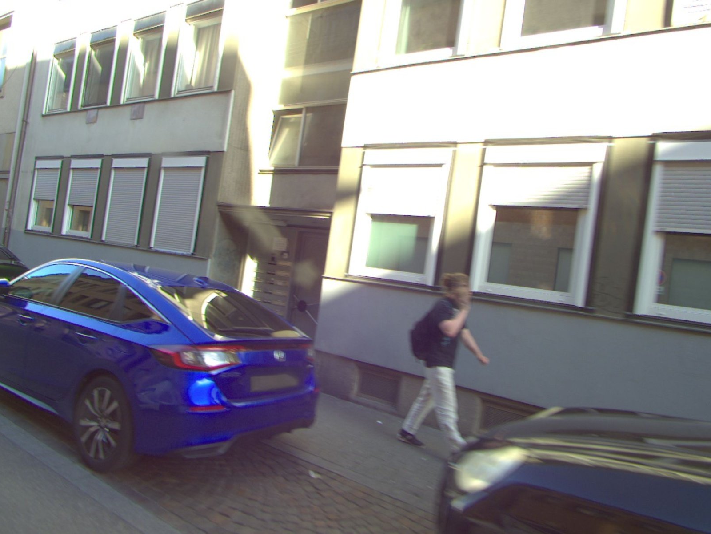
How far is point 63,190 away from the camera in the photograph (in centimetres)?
977

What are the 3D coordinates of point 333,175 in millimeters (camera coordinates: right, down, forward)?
(-357, -1391, 7014)

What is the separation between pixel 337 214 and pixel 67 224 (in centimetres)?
710

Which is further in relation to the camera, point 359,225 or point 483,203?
point 359,225

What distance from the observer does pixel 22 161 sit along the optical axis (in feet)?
35.7

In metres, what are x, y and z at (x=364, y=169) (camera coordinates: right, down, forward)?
(0.11, -1.23, 5.82)

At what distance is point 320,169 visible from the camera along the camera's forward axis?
283 inches

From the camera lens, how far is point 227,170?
23.9 feet

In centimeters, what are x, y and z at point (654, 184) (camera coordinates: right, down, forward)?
(278, -73, 410)

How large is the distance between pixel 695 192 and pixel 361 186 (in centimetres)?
352

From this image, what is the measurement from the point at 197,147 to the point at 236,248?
1796mm

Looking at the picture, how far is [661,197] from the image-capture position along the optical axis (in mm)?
4158

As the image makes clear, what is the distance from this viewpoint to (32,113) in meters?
10.8

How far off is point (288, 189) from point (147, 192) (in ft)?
9.31

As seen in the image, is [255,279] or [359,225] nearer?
[359,225]

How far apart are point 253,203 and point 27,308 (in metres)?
4.35

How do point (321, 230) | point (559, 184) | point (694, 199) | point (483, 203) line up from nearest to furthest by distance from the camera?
point (694, 199)
point (559, 184)
point (483, 203)
point (321, 230)

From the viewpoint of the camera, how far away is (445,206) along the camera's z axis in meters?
5.20

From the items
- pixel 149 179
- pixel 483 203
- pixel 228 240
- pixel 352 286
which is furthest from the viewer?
pixel 149 179

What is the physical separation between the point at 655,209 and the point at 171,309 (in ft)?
14.4

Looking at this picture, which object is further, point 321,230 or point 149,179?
point 149,179

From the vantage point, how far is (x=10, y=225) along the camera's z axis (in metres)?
10.8

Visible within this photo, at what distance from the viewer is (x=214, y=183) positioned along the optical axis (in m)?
7.28
